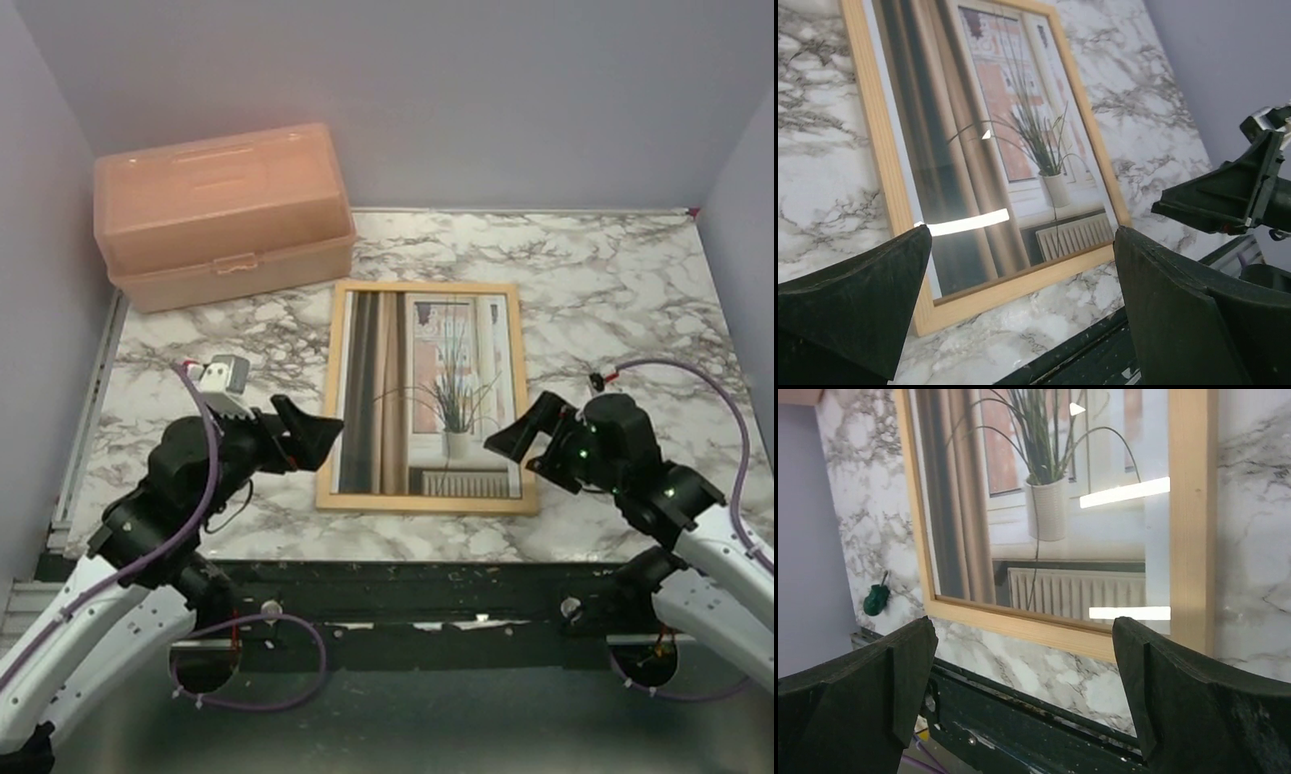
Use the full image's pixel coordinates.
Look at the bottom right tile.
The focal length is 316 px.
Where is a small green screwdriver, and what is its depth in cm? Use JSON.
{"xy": [876, 599], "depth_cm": 53.0}
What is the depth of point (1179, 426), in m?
0.185
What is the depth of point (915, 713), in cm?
12.3
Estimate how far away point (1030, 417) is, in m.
0.260
